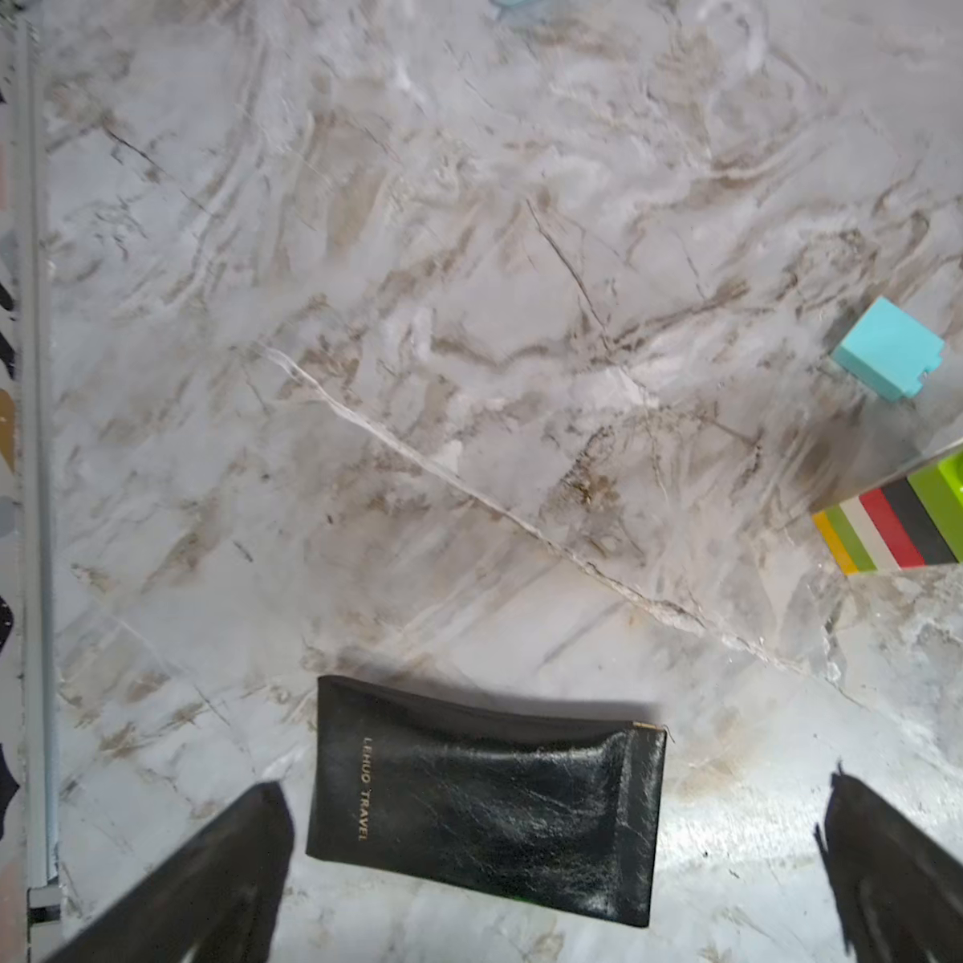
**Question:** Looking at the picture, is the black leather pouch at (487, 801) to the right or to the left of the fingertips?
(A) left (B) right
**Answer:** (A)

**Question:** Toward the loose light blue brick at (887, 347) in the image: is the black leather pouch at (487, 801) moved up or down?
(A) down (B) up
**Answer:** (B)

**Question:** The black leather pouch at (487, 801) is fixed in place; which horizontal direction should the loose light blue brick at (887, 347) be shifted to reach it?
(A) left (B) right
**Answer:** (A)

